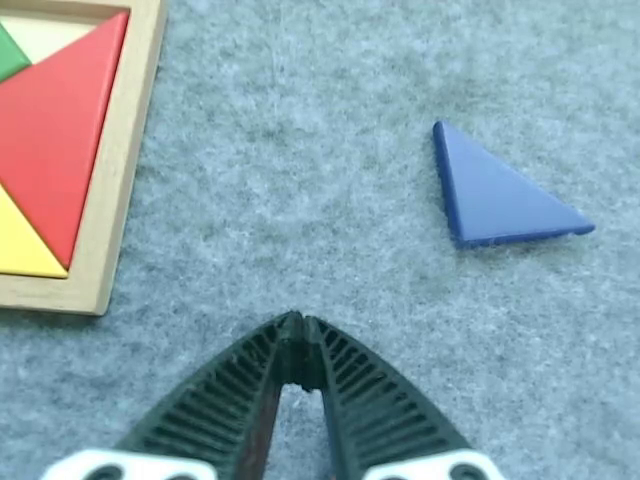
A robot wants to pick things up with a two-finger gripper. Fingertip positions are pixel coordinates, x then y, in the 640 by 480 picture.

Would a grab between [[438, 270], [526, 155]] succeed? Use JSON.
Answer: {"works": true}

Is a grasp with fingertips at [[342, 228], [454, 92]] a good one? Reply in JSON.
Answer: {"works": false, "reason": "slips"}

